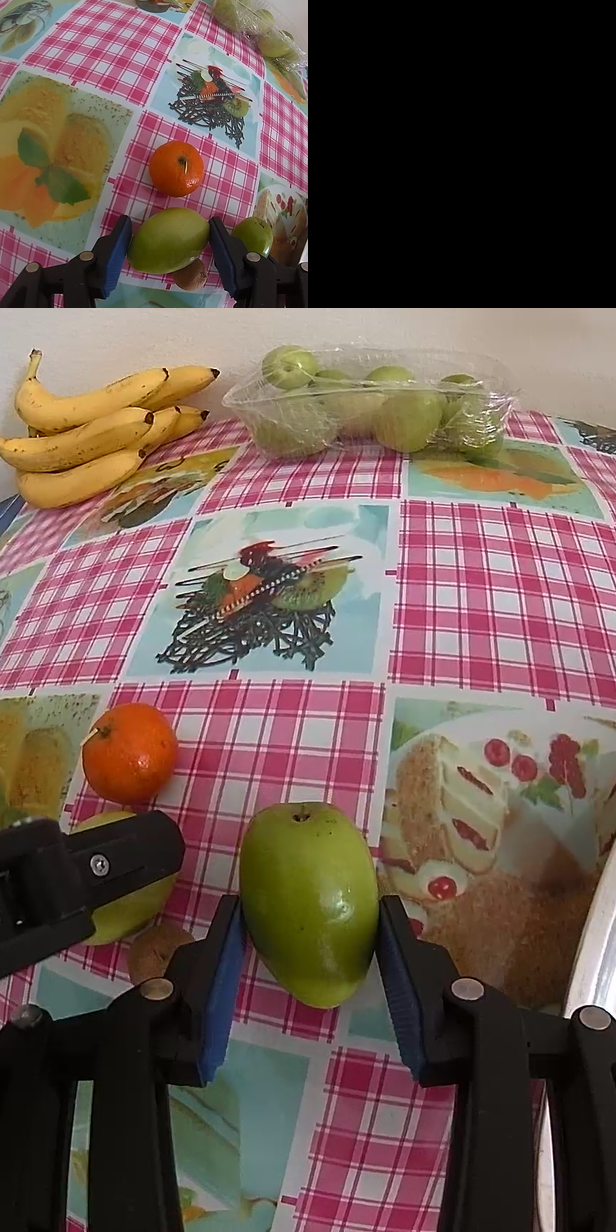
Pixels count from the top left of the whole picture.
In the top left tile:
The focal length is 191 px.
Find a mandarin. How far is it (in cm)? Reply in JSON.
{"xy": [177, 169], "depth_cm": 11.6}
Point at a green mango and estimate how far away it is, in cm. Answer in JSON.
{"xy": [169, 240], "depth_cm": 9.8}
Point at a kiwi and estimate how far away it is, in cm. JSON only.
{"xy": [191, 274], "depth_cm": 11.5}
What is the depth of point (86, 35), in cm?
13.7
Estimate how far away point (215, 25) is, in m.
0.204
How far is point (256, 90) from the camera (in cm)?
20.1
